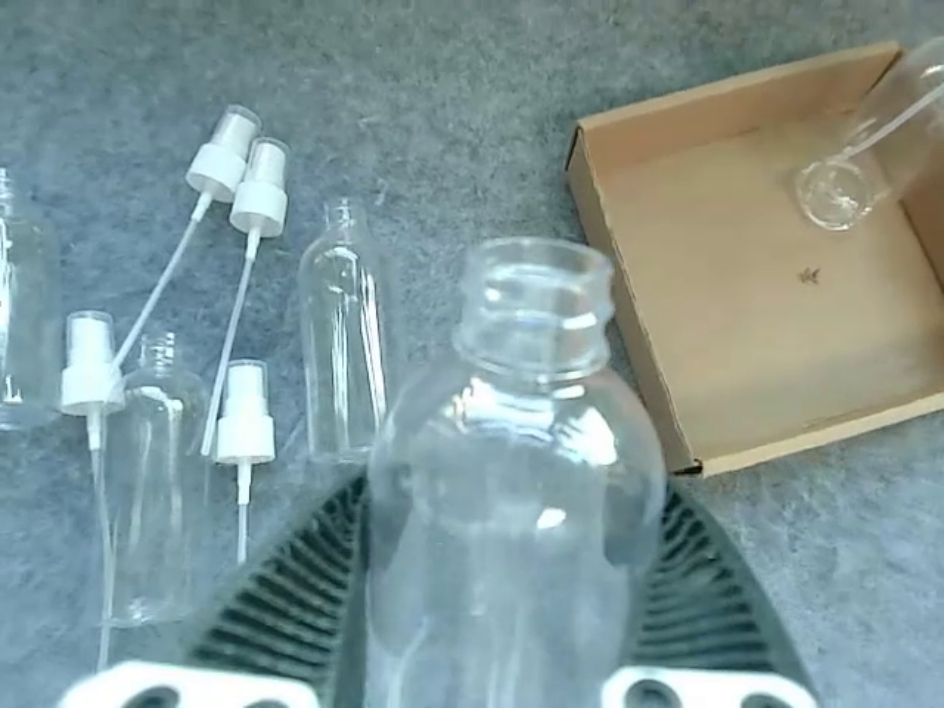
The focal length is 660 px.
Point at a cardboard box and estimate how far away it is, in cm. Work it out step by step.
Location: (739, 295)
Endpoints: (746, 75), (845, 438)
Size in the image = √((845 - 746)² + (438 - 75)²) = 376 px
Actual size ≈ 15.5 cm
Depth = focal length × actual size / size in the image = 660 × 15.5 / 376 = 27.2 cm
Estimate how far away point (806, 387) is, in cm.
29.0
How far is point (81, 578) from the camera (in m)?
0.27
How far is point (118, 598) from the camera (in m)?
0.27
